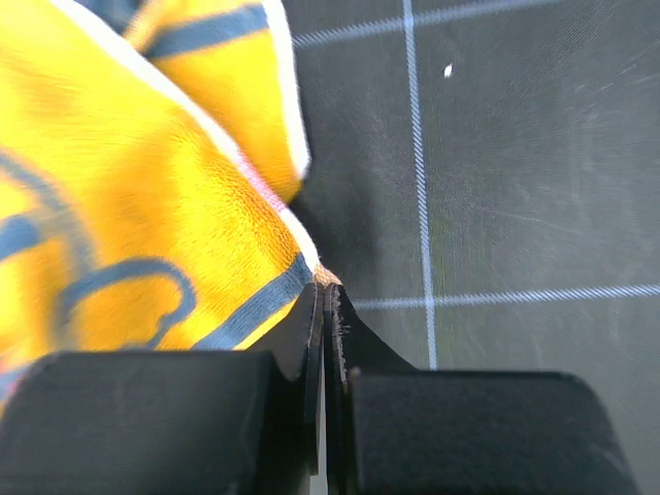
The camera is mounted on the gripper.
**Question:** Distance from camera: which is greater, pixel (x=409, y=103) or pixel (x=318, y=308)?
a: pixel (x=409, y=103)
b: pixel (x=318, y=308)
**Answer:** a: pixel (x=409, y=103)

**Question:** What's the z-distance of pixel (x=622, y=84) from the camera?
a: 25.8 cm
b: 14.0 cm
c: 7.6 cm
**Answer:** b: 14.0 cm

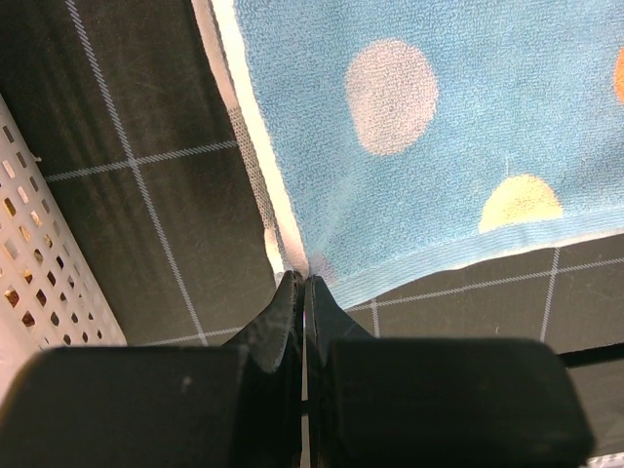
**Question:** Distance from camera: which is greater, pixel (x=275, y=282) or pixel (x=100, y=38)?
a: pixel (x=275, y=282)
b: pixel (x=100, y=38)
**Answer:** a: pixel (x=275, y=282)

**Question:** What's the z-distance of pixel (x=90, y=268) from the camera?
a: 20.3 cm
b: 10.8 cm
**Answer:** a: 20.3 cm

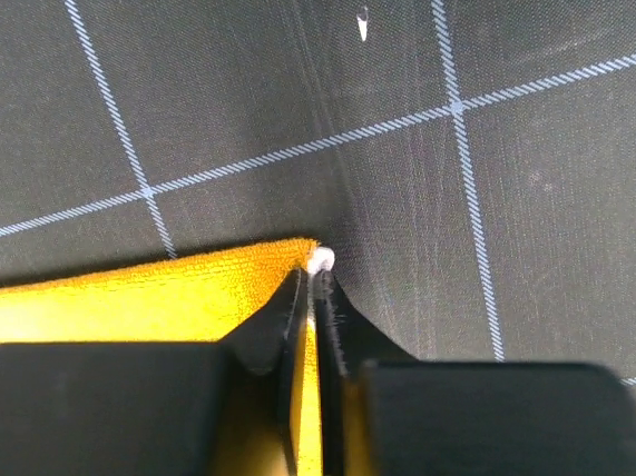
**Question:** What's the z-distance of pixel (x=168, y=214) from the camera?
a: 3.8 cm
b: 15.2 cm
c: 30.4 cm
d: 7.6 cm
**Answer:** b: 15.2 cm

